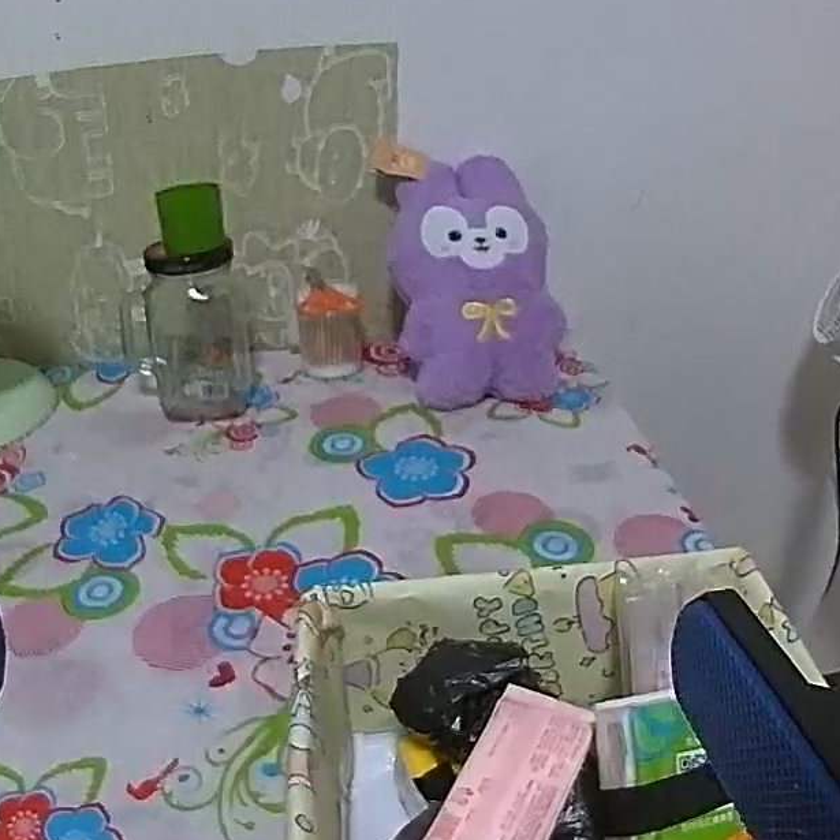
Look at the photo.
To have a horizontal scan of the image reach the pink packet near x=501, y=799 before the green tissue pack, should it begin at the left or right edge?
left
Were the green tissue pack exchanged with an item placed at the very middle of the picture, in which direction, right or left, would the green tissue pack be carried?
left
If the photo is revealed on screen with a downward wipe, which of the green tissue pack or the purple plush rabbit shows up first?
the purple plush rabbit
